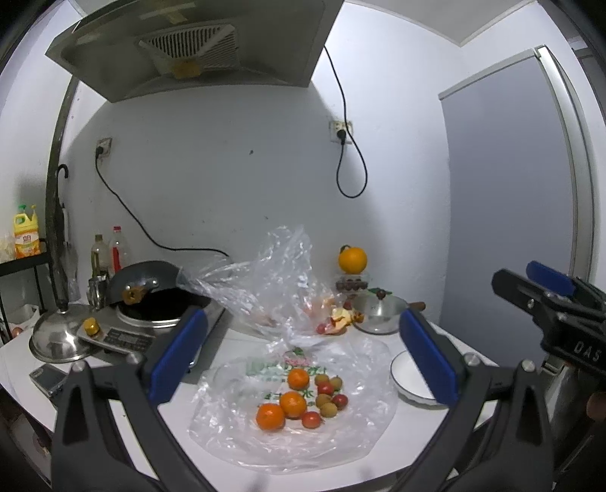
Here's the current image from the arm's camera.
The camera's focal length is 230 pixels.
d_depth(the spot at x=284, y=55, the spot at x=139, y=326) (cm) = 18.3
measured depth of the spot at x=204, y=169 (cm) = 74.2
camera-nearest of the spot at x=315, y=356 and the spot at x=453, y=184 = spot at x=315, y=356
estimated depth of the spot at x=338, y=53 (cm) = 75.7
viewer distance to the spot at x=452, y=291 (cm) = 68.3
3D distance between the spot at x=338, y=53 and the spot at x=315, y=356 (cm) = 112.6
